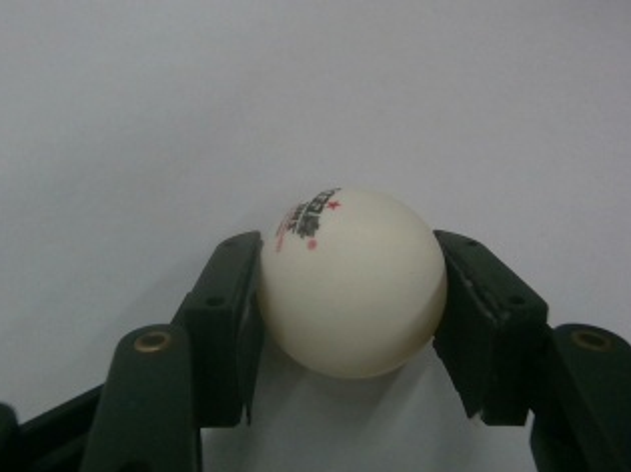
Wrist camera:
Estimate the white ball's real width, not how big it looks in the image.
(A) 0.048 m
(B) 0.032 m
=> B
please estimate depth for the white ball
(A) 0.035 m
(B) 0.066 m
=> B
